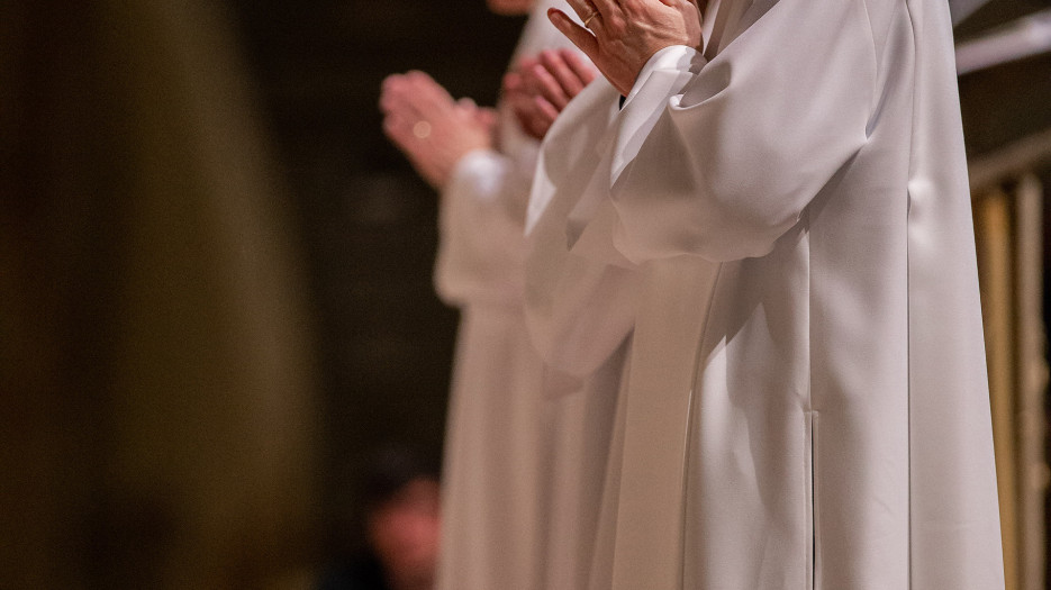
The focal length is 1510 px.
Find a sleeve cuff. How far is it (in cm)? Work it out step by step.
Location: (666, 63)
Endpoints: (624, 101), (694, 48)
Apparent span = √((694 − 624)² + (101 − 48)²) = 88 px
Actual span ≈ 9.5 cm
Depth = focal length × actual span / apparent span = 1510 × 9.5 / 88 = 163.0 cm
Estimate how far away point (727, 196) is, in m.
1.51
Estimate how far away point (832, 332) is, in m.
1.56
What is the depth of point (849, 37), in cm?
154.2
